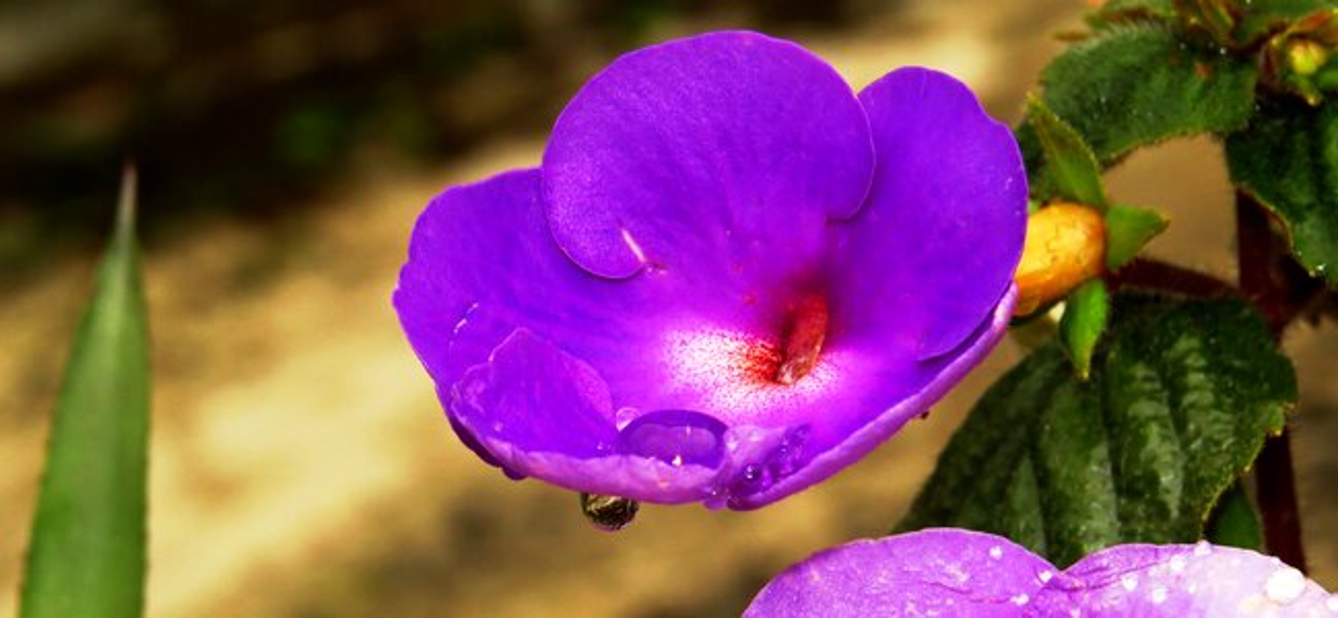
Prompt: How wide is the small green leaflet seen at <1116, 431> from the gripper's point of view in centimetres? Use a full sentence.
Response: In reality, the small green leaflet seen at <1116, 431> is 1.8 cm wide.

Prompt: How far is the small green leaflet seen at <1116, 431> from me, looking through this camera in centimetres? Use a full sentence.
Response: The small green leaflet seen at <1116, 431> appears at a camera distance of 24.7 cm.

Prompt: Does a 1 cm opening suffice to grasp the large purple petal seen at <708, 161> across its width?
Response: no

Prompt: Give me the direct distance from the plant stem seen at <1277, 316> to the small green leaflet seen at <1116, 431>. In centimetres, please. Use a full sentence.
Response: A string stretched from the plant stem seen at <1277, 316> to the small green leaflet seen at <1116, 431> would measure 1.7 cm.

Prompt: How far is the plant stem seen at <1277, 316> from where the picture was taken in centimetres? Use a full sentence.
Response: The distance from the camera to the plant stem seen at <1277, 316> is 25.3 cm.

